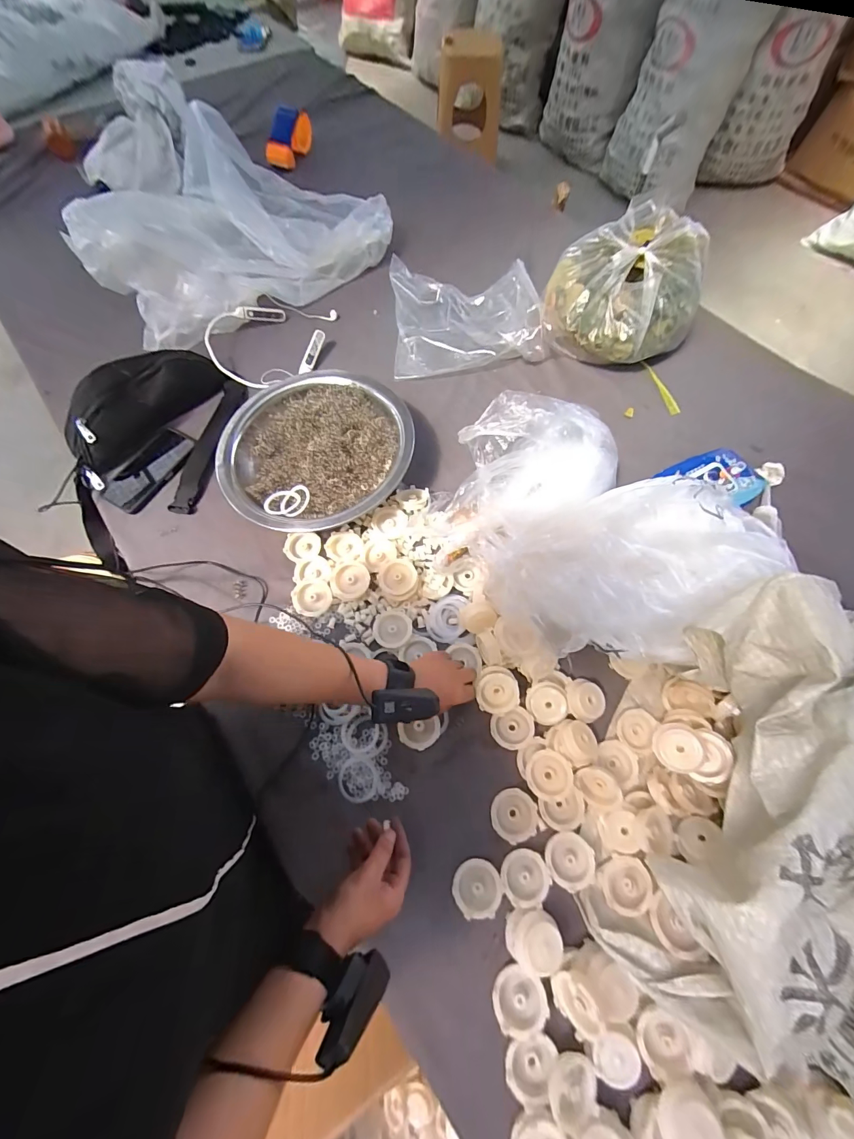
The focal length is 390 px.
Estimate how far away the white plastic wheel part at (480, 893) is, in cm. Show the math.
Edges: (477, 858), (477, 920)
True span ≈ 7.0 cm
Span in pixels = 920 − 858 = 62 px
Distance from the camera = focal length × true span / span in pixels = 390 × 7.0 / 62 = 44.0 cm
